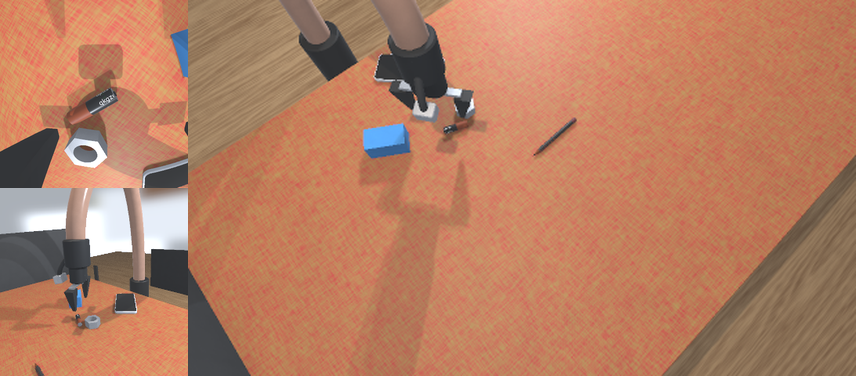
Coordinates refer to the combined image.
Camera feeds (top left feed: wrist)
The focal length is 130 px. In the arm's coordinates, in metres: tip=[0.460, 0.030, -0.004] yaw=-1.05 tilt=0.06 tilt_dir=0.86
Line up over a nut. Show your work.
Nut: pixel (83, 154)
Where the gripper would land: (119, 106)
Gap right in the picture ≈ -0.040 m
Gap up in the picture ≈ -0.056 m
Picture right, in the arm's axes = (cos(yaw), sin(yaw)) = (cos(-1.05), sin(-1.05)) = (0.498, -0.867)
Picture up, in the arm's axes = (-sin(yaw), cos(yaw)) = (0.867, 0.498)
Move = gap right * picture right + gap up * picture up = -0.040 * (0.498, -0.867) + (-0.056) * (0.867, 0.498) = (-0.068, 0.007) m
Target = tip + move = (0.460, 0.030) + (-0.068, 0.007) = (0.392, 0.037) m
Distance to move = sqrt((-0.068)^2 + 0.007^2) = 0.068 m
Lined up before moving (within 0.02 m)? 0.068 >= 0.02, so no
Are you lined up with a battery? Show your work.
Battery: pixel (92, 106)
Where the gripper would land: (119, 106)
Gap right in the picture ≈ -0.025 m
Gap up in the picture ≈ 0.005 m
Picture right, in the arm's axes = (cos(yaw), sin(yaw)) = (cos(-1.05), sin(-1.05)) = (0.498, -0.867)
Picture up, in the arm's axes = (-sin(yaw), cos(yaw)) = (0.867, 0.498)
Move = gap right * picture right + gap up * picture up = -0.025 * (0.498, -0.867) + 0.005 * (0.867, 0.498) = (-0.008, 0.024) m
Target = tip + move = (0.460, 0.030) + (-0.008, 0.024) = (0.452, 0.054) m
Distance to move = sqrt((-0.008)^2 + 0.024^2) = 0.025 m
Lined up (within 0.02 m)? 0.025 >= 0.02, so no
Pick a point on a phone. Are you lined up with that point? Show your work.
Phone: pixel (173, 175)
Where the gripper would land: (119, 106)
Gap right in the picture ≈ 0.081 m
Gap up in the picture ≈ -0.117 m
Picture right, in the arm's axes = (cos(yaw), sin(yaw)) = (cos(-1.05), sin(-1.05)) = (0.498, -0.867)
Picture up, in the arm's axes = (-sin(yaw), cos(yaw)) = (0.867, 0.498)
Move = gap right * picture right + gap up * picture up = 0.081 * (0.498, -0.867) + (-0.117) * (0.867, 0.498) = (-0.061, -0.128) m
Target = tip + move = (0.460, 0.030) + (-0.061, -0.128) = (0.399, -0.098) m
Distance to move = sqrt((-0.061)^2 + (-0.128)^2) = 0.142 m
Lined up (within 0.02 m)? 0.142 >= 0.02, so no
